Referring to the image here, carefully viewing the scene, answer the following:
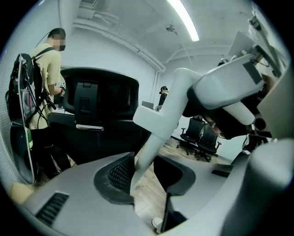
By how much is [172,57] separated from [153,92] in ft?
5.979

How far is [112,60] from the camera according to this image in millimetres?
1550

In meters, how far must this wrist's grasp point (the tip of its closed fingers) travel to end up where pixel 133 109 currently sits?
0.216

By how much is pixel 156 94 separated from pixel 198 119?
1974mm

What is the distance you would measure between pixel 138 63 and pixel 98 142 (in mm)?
2755

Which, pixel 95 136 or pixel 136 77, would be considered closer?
pixel 95 136

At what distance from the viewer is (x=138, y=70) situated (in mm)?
2184

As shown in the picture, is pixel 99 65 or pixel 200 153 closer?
pixel 99 65

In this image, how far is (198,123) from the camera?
192.3cm

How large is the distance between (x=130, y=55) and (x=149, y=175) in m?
3.188

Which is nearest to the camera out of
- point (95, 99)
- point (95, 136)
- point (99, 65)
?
point (95, 99)

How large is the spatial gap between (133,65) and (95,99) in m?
2.556

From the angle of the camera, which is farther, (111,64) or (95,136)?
(111,64)

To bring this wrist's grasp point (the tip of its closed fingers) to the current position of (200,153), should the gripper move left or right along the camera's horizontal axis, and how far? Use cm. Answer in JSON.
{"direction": "right", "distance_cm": 160.6}

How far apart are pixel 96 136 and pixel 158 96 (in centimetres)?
302.8

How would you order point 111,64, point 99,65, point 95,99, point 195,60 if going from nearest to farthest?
1. point 95,99
2. point 99,65
3. point 111,64
4. point 195,60

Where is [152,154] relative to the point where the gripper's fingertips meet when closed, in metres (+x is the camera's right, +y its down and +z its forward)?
(0.001, -0.003, -0.023)

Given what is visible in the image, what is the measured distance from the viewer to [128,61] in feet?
6.112

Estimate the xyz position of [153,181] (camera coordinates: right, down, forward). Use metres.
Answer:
(0.115, 0.966, 0.828)

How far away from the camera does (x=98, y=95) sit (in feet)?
0.498

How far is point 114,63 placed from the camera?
1620 mm

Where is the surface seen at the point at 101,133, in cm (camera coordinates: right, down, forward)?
(-16.3, 5.9, 23.0)

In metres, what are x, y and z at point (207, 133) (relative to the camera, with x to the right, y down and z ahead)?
(1.658, 0.414, 1.461)

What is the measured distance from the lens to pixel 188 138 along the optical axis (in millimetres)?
1712

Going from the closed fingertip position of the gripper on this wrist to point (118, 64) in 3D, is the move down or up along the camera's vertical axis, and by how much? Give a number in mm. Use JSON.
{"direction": "up", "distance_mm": 1651}

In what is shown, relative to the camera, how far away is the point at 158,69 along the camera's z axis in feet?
8.769

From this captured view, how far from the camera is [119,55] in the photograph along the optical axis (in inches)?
62.63
